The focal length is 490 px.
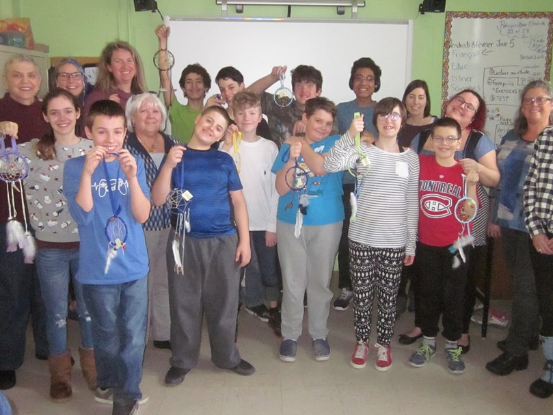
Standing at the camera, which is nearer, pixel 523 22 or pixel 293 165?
pixel 293 165

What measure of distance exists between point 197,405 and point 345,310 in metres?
1.44

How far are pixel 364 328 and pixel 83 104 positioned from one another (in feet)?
6.70

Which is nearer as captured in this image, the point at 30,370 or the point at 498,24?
the point at 30,370

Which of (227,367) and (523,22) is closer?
(227,367)

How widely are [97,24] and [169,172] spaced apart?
2.58 meters

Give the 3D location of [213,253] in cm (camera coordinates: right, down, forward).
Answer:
(-30, 22, 234)

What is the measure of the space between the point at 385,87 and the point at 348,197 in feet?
4.82

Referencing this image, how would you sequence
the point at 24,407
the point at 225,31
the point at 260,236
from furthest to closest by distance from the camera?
the point at 225,31, the point at 260,236, the point at 24,407

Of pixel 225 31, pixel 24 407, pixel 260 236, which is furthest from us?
pixel 225 31

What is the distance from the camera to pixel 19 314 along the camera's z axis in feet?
8.31

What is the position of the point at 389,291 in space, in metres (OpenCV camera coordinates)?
(0.59, 0.44, 2.55)

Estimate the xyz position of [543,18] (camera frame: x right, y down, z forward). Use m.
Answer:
(2.32, -1.64, 4.15)

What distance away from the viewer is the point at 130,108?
8.06 feet

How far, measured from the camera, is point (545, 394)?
2.39 meters

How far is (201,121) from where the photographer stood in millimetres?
2244

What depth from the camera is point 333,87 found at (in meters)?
4.19

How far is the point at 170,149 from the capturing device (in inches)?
91.0

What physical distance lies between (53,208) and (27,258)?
0.32m

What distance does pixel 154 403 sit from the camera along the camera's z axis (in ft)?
7.74

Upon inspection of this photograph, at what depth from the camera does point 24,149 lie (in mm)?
2219

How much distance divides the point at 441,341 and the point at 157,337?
1.70m

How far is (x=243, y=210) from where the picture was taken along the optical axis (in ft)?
7.81
